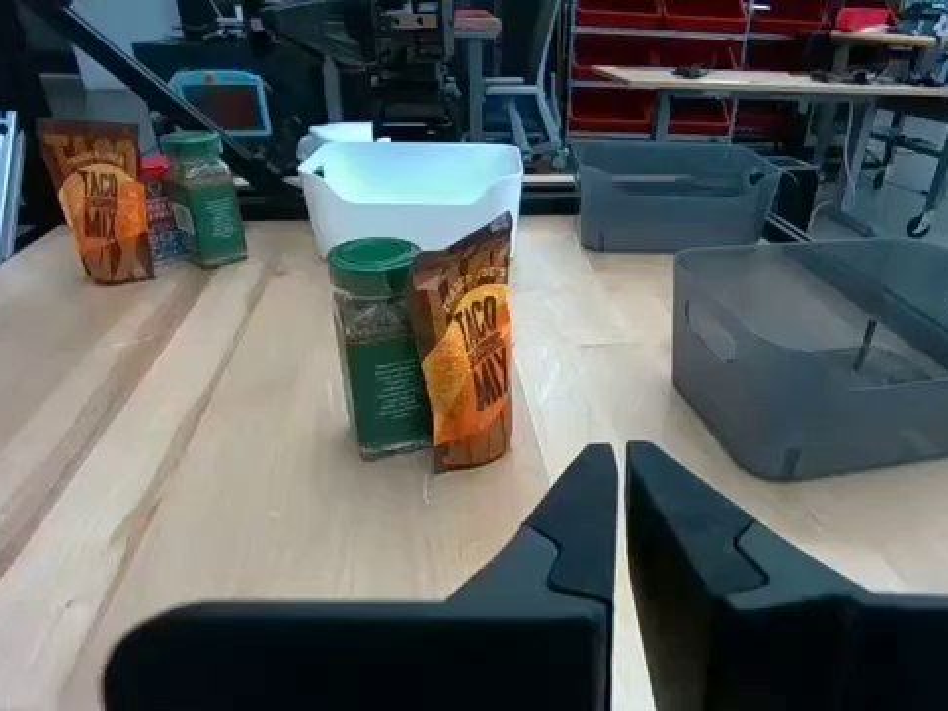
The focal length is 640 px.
State the distance between the gripper fingertips and the green-lidded jar at (388, 411). Use inches. Tell me briefly. -> The green-lidded jar at (388, 411) lies roughly 9.4in from the fingertips.
The gripper needs to line up with the dark grey bin at (897, 405); what side-to-side move does that take, in inches? Answer in a sentence. -> To line the gripper up with the dark grey bin at (897, 405), it needs to move 6.2in right.
If the hand keeps moving straight where it points, how far until the fingertips are level with the dark grey bin at (897, 405), in inches? Answer in a sentence. -> Along the tool axis, the dark grey bin at (897, 405) sits beyond the tool tip by 7.4in.
